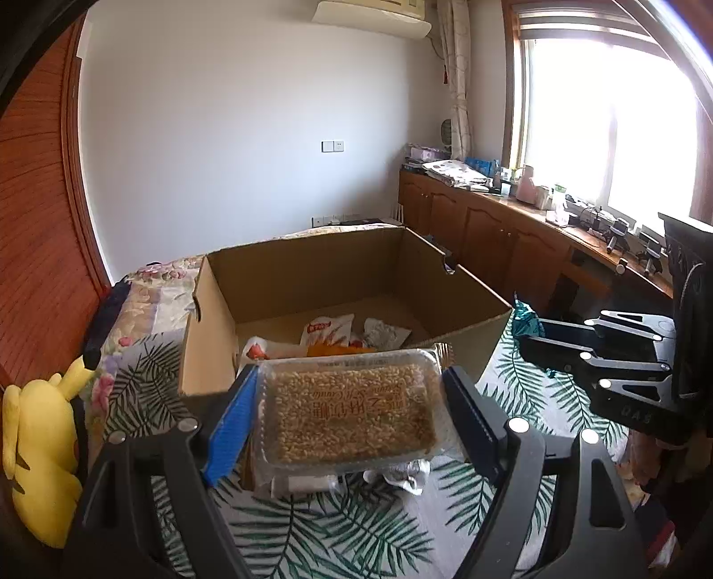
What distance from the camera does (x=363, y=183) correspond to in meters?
2.081

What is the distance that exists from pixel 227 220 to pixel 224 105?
0.852 metres

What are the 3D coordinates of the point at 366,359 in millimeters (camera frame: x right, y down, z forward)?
(5, 28, 117)

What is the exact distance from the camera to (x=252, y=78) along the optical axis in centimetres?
131.4

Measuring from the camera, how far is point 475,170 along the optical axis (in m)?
1.663

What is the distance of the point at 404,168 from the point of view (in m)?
2.062

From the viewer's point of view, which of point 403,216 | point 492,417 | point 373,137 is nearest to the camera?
point 492,417

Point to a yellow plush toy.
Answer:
[38, 450]

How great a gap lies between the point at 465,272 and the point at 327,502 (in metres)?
0.288

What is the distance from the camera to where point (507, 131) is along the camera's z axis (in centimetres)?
142.1

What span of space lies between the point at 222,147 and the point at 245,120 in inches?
9.80

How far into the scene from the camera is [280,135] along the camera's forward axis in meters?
1.628

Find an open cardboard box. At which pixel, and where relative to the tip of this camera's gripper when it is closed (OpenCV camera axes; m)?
(464, 312), offset (0.135, -0.014, 0.186)

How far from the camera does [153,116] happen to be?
1.152 meters

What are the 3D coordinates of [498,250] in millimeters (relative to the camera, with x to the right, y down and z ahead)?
(829, -263, 1404)

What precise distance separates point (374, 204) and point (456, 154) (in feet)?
2.673

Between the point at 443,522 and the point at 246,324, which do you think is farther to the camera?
the point at 246,324

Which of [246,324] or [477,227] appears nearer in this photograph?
[246,324]

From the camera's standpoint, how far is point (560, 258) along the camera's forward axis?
1022 millimetres
